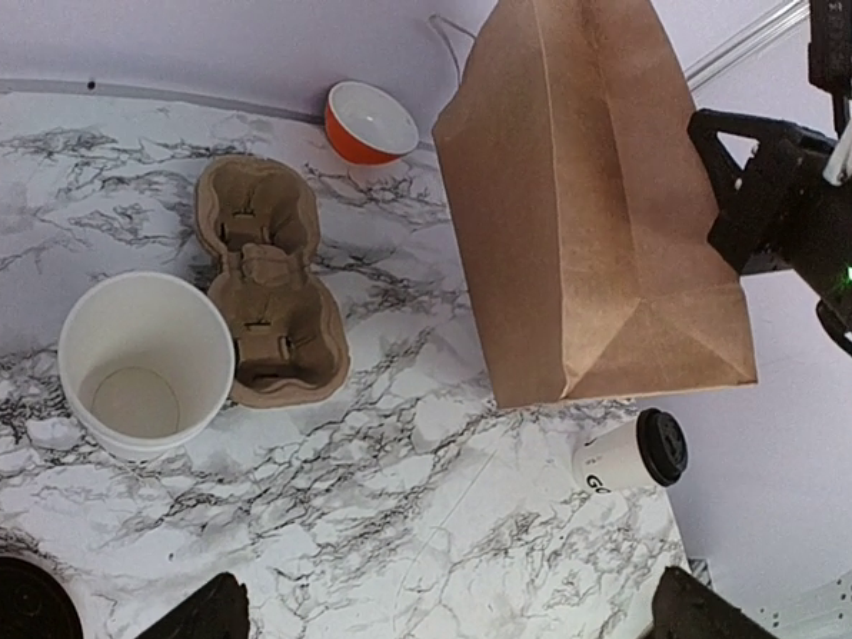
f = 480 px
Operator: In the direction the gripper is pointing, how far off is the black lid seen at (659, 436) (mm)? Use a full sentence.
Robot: Projected onto the approach axis, the distance from the fingertips to the black lid seen at (659, 436) comes to 331 mm.
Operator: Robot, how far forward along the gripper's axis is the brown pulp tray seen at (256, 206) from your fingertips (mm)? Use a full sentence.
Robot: For the fingertips to be even with the brown pulp tray, the arm must advance 349 mm.
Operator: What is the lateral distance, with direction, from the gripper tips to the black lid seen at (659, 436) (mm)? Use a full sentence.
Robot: Lining my fingers up with the black lid seen at (659, 436) takes a sideways move of 225 mm to the right.
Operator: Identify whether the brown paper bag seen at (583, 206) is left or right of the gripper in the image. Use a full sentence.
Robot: For alignment with the brown paper bag, the direction of travel is right.
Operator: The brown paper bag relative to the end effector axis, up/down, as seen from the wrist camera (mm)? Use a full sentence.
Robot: To line the gripper up with the brown paper bag in its own frame, it must move 56 mm up.
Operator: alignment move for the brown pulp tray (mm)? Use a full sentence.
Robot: Aiming the tool tip at the brown pulp tray without moving forward requires 169 mm to the left and 41 mm up.
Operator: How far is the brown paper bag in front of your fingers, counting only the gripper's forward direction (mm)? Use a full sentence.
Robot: Moving straight along its axis, the tool tip reaches the level of the brown paper bag after 199 mm.
